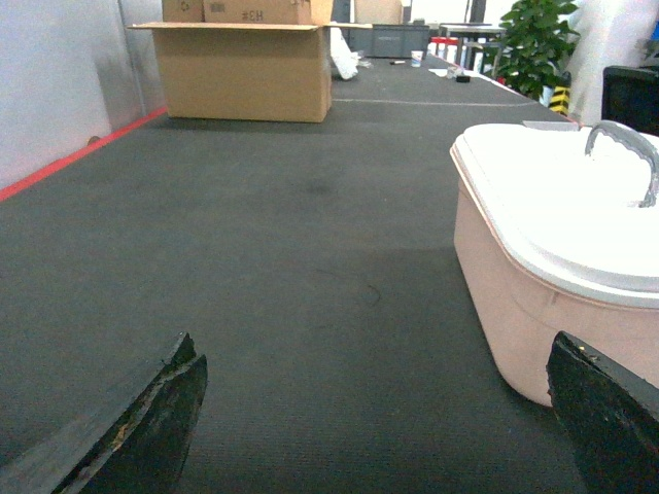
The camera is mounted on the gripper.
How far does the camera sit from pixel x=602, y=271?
24.2 centimetres.
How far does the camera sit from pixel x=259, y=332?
42.4 centimetres.
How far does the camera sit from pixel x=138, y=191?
74.3 centimetres.
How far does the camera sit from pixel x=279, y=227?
62.3 centimetres.
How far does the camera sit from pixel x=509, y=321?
33.6 centimetres.
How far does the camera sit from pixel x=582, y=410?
8.8 centimetres.
